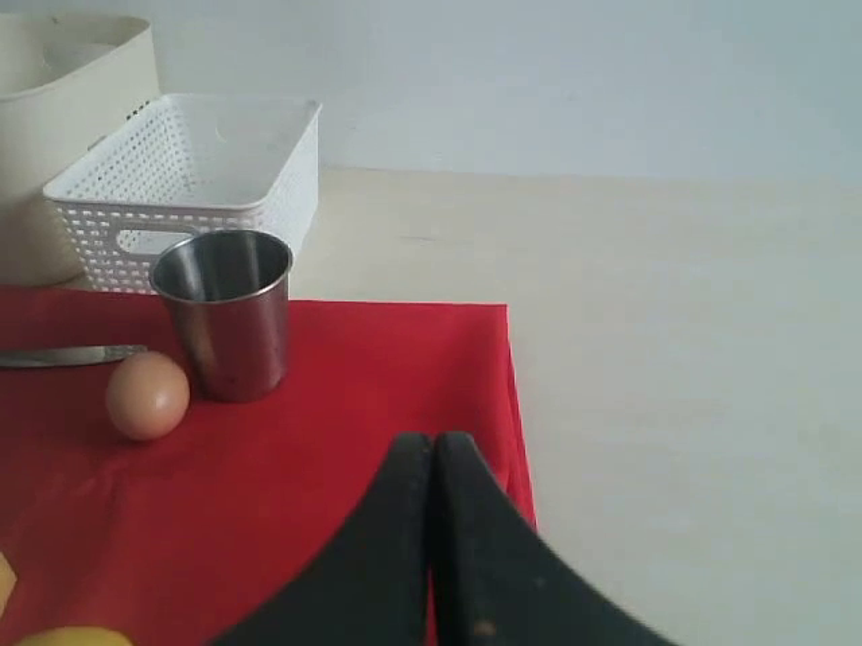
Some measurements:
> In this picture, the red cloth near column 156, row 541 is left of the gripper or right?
left
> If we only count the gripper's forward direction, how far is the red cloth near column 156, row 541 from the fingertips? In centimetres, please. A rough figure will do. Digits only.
16
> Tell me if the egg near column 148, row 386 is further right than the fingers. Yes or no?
No
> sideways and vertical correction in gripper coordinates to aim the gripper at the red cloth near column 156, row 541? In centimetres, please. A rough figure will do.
left: 13 and down: 15
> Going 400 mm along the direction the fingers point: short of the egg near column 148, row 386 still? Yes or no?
No
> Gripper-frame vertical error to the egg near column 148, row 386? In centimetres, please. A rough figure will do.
down: 10
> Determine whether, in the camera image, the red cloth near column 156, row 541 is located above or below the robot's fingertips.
Below
